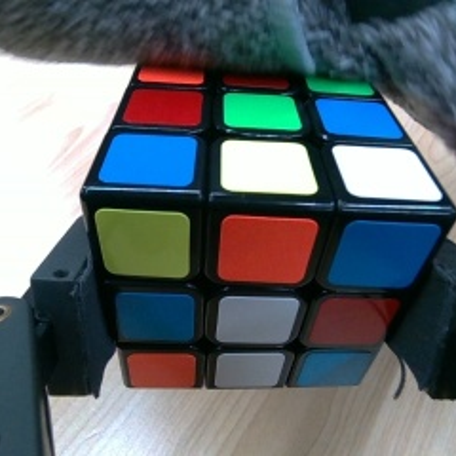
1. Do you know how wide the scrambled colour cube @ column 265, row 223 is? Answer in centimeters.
6.2 cm
